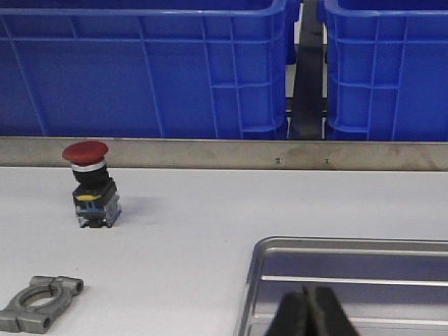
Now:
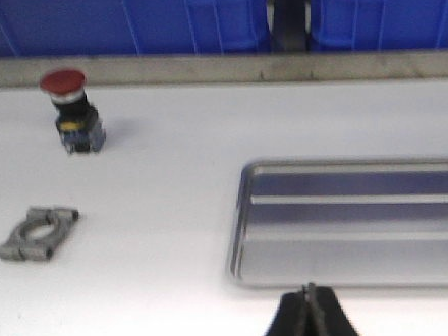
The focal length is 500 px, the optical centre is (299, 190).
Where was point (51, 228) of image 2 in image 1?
[53, 298]
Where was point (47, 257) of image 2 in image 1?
[44, 328]
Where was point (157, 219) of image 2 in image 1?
[163, 293]
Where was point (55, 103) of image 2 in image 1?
[75, 172]
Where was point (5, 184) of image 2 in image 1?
[12, 253]
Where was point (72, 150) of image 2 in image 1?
[85, 225]
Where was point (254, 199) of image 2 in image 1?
[264, 276]
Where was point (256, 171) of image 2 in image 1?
[268, 249]
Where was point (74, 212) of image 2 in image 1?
[79, 282]
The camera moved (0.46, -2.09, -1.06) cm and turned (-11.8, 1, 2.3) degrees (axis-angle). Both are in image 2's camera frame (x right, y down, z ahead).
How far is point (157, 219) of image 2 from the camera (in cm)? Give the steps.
In image 1: (163, 293)
Lens distortion: small
Corrected for the turn = (163, 293) rotated by (11.8, -1, -2.3) degrees = (159, 194)
Parallax in y = 194 - 219 = -25 px
Pixels from centre = 194 - 190 = 4 px
Depth = (focal length * move down - pixels from centre * move ahead) / parallax = (500 * (-2.09) - 4 * (-1.06)) / (-25) = (-1045 - (-4.24)) / (-25) = -1040.76 / (-25) = 41.6 cm
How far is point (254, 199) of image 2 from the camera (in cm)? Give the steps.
In image 1: (264, 276)
Lens distortion: small
Corrected for the turn = (264, 276) rotated by (11.8, -1, -2.3) degrees = (257, 174)
Parallax in y = 174 - 199 = -25 px
Pixels from centre = 174 - 190 = -16 px
Depth = (focal length * move down - pixels from centre * move ahead) / parallax = (500 * (-2.09) - (-16) * (-1.06)) / (-25) = (-1045 - 16.96) / (-25) = -1061.96 / (-25) = 42.5 cm
